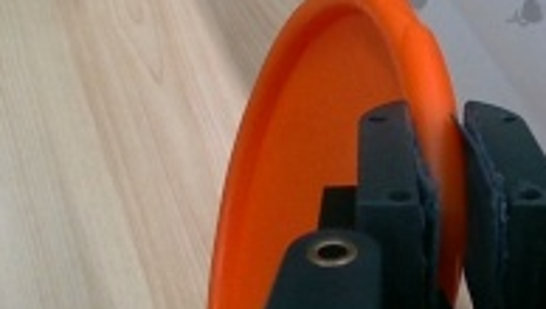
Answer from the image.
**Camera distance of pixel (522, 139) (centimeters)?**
I'd say 9.2 cm.

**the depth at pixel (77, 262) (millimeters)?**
Close to 337 mm.

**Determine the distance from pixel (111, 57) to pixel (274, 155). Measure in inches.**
I get 8.0 in.

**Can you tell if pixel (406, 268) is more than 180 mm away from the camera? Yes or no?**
No.

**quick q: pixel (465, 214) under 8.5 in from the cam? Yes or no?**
Yes.

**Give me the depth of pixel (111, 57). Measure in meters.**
0.399 m, roughly.

